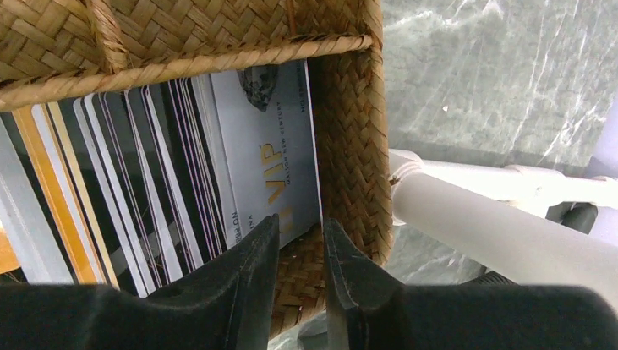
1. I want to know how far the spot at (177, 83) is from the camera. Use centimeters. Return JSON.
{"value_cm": 14.5}
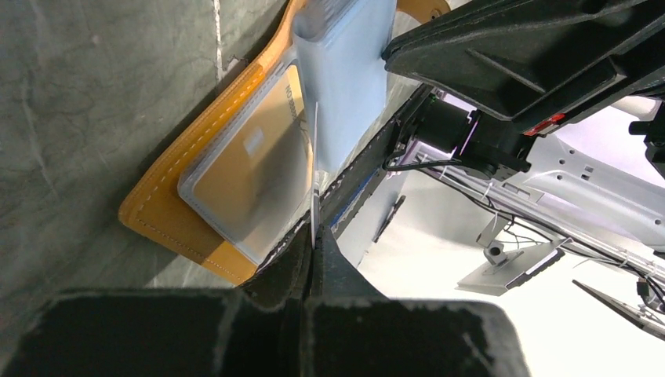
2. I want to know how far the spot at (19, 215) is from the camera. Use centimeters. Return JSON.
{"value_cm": 6.9}
